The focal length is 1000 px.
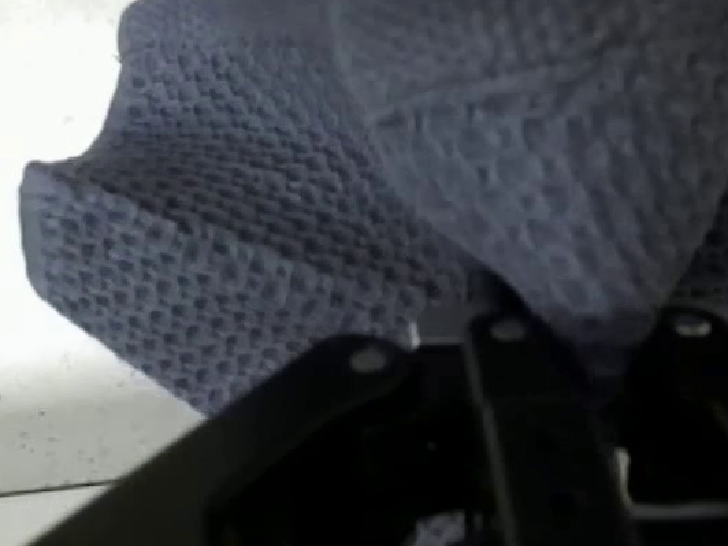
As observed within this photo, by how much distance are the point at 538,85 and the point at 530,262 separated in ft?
0.074

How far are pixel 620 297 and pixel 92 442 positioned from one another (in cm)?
31.6

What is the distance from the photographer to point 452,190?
0.432ft

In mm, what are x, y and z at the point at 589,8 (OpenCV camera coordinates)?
(28, -32, 120)

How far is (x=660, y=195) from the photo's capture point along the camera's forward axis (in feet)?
0.407

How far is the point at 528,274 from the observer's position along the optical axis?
5.05 inches

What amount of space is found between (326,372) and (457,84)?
0.040 metres

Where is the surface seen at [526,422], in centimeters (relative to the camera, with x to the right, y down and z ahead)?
(1.6, 1.5, 10.1)

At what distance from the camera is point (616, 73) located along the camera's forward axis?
12.0 cm

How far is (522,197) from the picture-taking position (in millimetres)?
126

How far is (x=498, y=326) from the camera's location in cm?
12.6

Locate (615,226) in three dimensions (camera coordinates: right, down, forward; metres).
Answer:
(0.031, -0.006, 0.124)

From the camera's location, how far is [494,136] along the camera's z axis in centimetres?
12.5

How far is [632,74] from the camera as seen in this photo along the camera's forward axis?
12.0 centimetres

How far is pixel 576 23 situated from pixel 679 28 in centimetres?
1.2

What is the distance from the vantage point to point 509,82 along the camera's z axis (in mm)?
123

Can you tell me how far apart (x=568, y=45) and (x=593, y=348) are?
1.50 inches

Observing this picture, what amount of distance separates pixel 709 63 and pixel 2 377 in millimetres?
315
